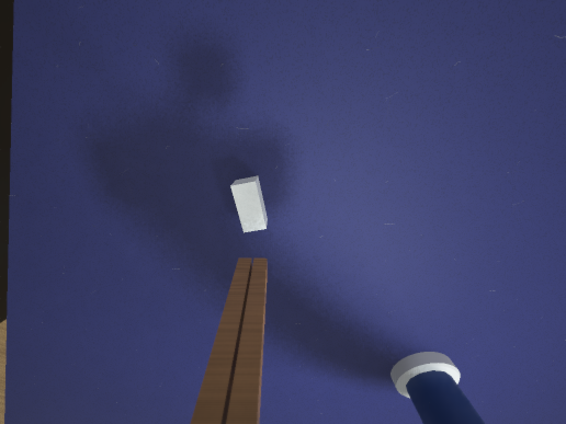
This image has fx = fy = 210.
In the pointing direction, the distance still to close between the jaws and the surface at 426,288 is 11.3 cm.
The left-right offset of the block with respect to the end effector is 1.1 cm to the left.
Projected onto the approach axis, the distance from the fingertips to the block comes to 9.0 cm.
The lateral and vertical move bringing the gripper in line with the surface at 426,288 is 19.4 cm to the right and 10.8 cm down.
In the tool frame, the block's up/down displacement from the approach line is 0.5 cm up.
